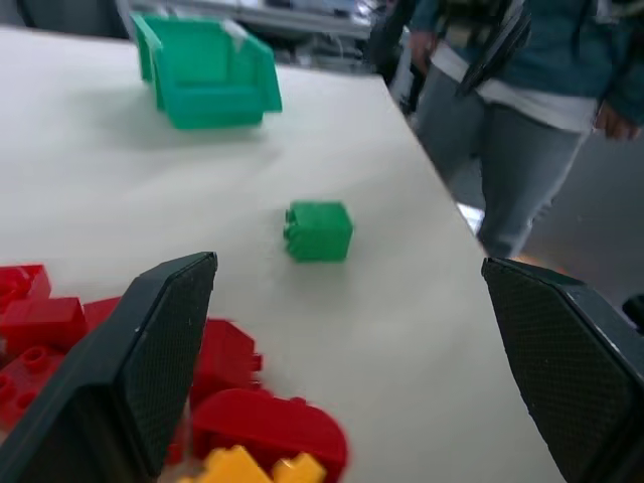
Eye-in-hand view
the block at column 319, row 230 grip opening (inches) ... 1.9
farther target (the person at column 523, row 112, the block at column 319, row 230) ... person
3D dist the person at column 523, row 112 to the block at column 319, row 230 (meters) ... 0.739
